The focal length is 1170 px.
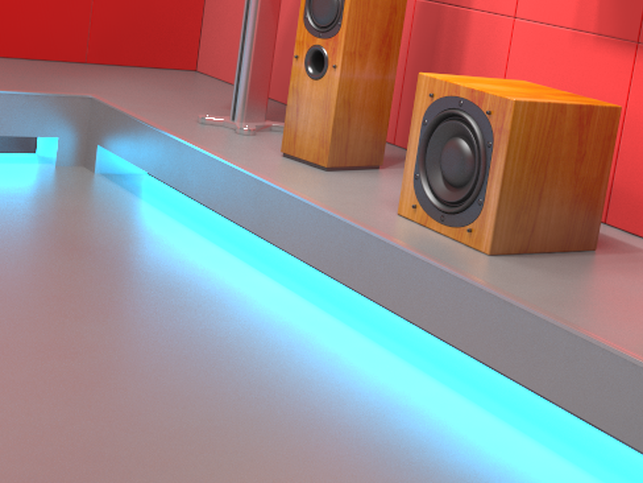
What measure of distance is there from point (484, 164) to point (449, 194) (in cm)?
15

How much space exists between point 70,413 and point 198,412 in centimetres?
23

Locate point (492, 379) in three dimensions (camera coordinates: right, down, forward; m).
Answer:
(0.38, 0.30, 2.59)

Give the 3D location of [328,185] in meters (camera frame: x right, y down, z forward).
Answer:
(0.02, -0.15, 3.15)

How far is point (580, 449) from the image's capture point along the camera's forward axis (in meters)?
2.27

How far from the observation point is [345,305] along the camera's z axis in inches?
117

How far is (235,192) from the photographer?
3.24 m

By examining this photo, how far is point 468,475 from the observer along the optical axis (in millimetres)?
2098

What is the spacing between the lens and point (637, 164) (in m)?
3.04

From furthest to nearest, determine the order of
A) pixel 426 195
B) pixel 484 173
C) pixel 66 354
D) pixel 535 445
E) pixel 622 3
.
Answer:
1. pixel 622 3
2. pixel 426 195
3. pixel 484 173
4. pixel 66 354
5. pixel 535 445

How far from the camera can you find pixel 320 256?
2.88 meters

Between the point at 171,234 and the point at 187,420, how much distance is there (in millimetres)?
1297

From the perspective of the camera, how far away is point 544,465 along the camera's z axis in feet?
7.15

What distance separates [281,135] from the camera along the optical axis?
3.83m

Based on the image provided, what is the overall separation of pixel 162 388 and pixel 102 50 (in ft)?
9.37

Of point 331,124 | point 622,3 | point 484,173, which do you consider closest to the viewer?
point 484,173

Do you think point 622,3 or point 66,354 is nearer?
point 66,354

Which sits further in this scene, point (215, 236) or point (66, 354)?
point (215, 236)

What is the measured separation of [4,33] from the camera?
4665mm

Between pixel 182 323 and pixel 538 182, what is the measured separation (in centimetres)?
87

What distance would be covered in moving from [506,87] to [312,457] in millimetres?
1096

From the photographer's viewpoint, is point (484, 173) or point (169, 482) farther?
point (484, 173)

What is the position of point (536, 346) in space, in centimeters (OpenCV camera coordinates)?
(42, 20, 225)
